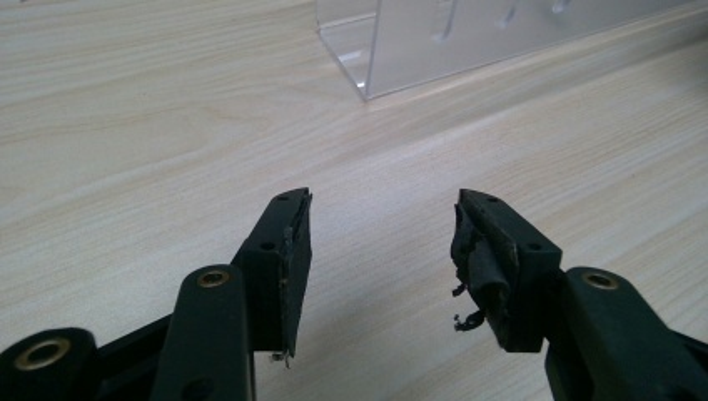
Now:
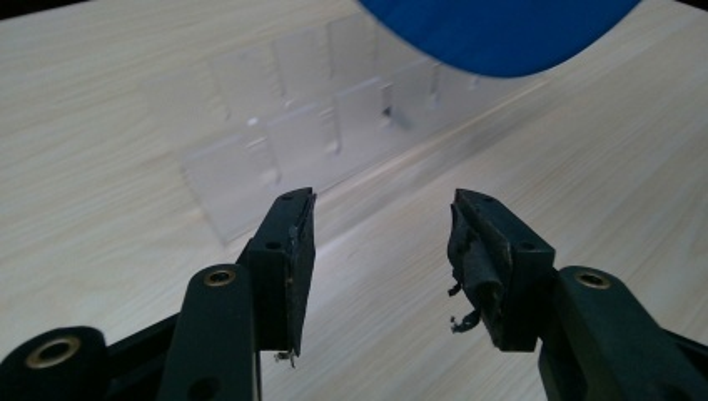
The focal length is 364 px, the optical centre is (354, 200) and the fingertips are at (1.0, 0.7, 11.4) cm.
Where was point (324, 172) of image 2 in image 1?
[485, 45]
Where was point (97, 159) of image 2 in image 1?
[223, 0]
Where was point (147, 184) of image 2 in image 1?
[279, 31]
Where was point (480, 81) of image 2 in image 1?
out of view
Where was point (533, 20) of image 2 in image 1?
out of view
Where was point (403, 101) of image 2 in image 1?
out of view
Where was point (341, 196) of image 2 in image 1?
[489, 78]
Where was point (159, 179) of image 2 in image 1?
[290, 29]
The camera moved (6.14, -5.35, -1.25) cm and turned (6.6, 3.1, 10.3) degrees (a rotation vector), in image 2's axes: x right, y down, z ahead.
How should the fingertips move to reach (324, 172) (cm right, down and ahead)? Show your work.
Match in image 1: (485, 45)
Lens distortion: small
Corrected for the turn = (485, 45) rotated by (-6.6, -3.1, -10.3) degrees = (434, 77)
Shift in x = 434 − 324 = 110 px
Pixels from centre = 434 − 354 = 80 px
Depth = (focal length × move right − pixels from centre × move ahead) / shift = (364 × 6.14 − 80 × (-1.25)) / 110 = (2234.96 − (-100)) / 110 = 2334.96 / 110 = 21.2 cm
Right of the camera = (x − centre x) × depth / focal length = (324 − 354) × 21.2 / 364 = -1.7 cm
Down from the camera = (y − centre y) × depth / focal length = (172 − 200) × 21.2 / 364 = -1.6 cm
Offset = (right, down, depth) − fingertips = (-1.7, -1.6, 21.2) − (1.0, 0.7, 11.4) = (-2.7, -2.3, 9.8) cm
Between the fingers? no
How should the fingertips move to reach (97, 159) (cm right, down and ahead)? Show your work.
Match in image 1: (223, 0)
Lens distortion: small
Corrected for the turn = (223, 0) rotated by (-6.6, -3.1, -10.3) degrees = (178, 74)
Shift in y = 74 − 159 = -85 px
Pixels from centre = 74 − 200 = -126 px
Depth = (focal length × move down − pixels from centre × move ahead) / shift = (364 × (-5.35) − (-126) × (-1.25)) / (-85) = (-1947.4 − 157.5) / (-85) = -2104.9 / (-85) = 24.8 cm
Right of the camera ≈ -17.7 cm
Down from the camera ≈ -2.8 cm
Offset = (right, down, depth) − fingertips = (-17.7, -2.8, 24.8) − (1.0, 0.7, 11.4) = (-18.7, -3.5, 13.4) cm
Between the fingers? no
